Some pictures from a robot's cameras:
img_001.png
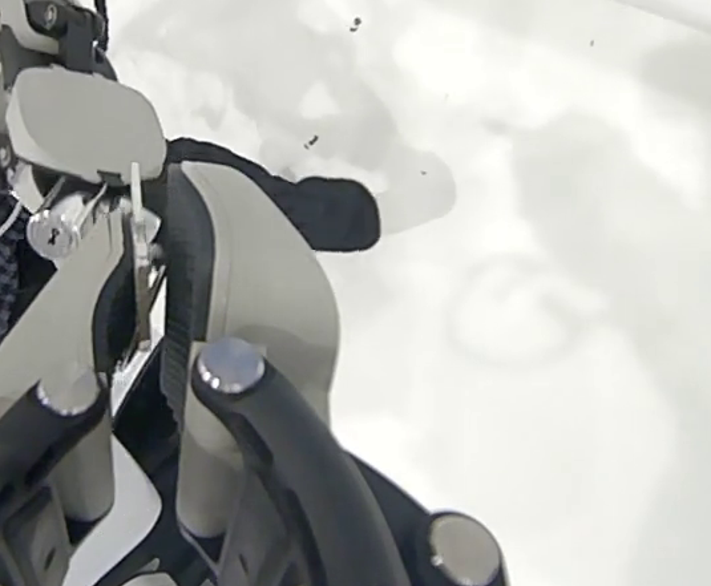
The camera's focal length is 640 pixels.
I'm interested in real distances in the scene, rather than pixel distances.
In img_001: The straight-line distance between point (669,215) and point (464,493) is 210 mm.
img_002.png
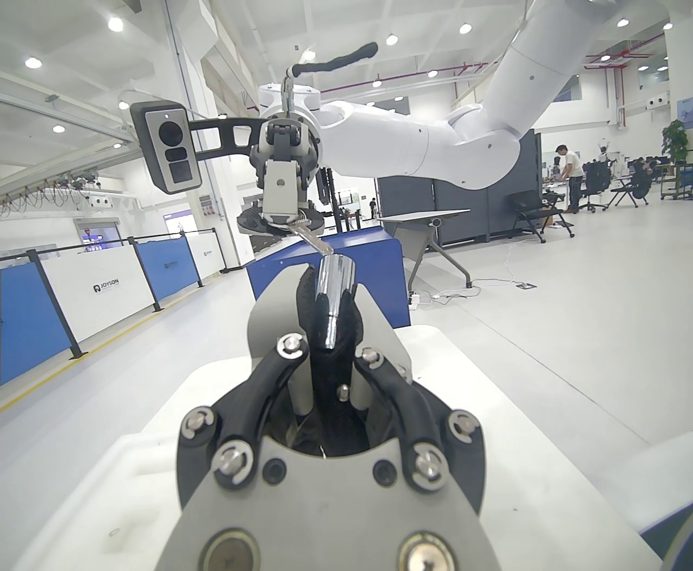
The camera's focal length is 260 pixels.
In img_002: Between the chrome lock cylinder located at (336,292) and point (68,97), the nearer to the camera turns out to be the chrome lock cylinder located at (336,292).
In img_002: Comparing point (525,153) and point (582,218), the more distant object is point (582,218).
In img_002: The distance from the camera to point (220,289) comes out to 4706 mm.
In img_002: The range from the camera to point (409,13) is 4075 mm.
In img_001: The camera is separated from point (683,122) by 366 mm.
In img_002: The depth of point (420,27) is 4425 mm.
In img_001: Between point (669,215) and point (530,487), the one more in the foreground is point (669,215).
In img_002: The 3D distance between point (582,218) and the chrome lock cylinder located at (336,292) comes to 6396 mm.
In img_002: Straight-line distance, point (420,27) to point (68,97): 6229 mm.
